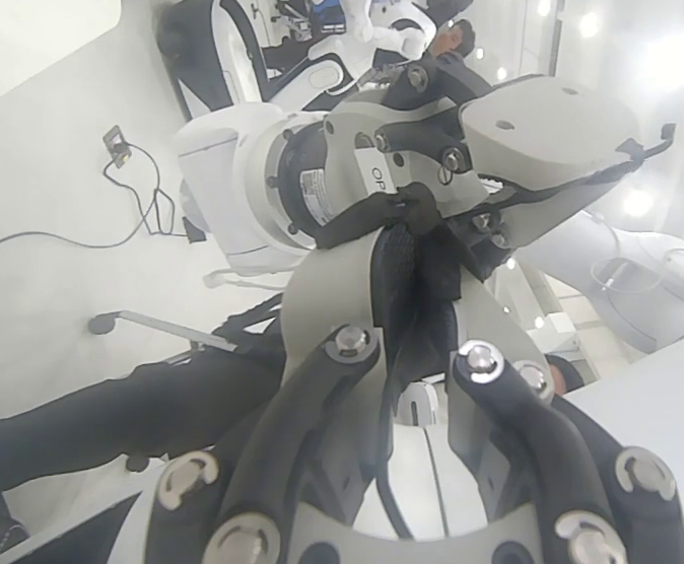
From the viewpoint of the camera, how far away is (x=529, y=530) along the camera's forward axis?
2.56 inches

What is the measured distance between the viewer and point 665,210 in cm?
434.3

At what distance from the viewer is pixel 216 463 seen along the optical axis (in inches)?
3.29

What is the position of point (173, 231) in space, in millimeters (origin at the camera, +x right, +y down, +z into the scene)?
(-683, -231, 2093)

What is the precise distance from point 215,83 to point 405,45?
857mm

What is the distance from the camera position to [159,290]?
1.95m

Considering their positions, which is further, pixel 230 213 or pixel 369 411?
pixel 230 213

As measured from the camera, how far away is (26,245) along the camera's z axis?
4.449 ft

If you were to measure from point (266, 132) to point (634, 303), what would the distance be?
44.0cm

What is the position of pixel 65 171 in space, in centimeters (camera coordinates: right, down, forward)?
(-79.1, -34.1, 150.8)

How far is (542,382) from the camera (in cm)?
8.5

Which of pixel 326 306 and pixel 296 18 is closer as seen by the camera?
pixel 326 306

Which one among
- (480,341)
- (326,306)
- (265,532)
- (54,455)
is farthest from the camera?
(54,455)

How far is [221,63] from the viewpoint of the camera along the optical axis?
2.00 meters

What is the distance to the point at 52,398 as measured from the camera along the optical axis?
1.39 meters

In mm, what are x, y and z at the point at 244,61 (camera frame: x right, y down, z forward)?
(-431, -1044, 2162)

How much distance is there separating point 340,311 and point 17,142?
152.5cm

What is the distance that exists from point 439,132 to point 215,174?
0.574 feet

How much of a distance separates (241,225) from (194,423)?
2.333ft

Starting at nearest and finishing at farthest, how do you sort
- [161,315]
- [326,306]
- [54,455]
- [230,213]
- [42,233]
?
[326,306]
[230,213]
[54,455]
[42,233]
[161,315]

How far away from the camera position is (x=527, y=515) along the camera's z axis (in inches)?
2.64

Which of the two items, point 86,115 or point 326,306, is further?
point 86,115

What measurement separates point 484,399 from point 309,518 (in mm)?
35
